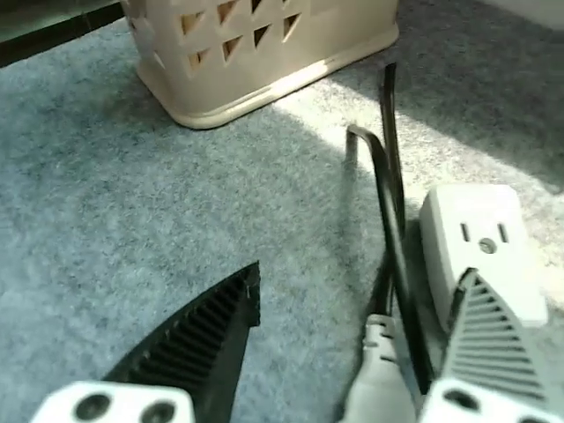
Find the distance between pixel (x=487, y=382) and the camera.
0.079 m

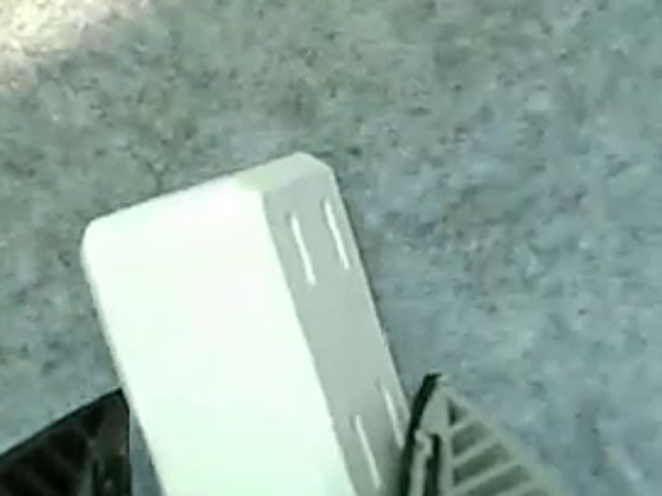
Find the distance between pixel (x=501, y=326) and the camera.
0.137 m

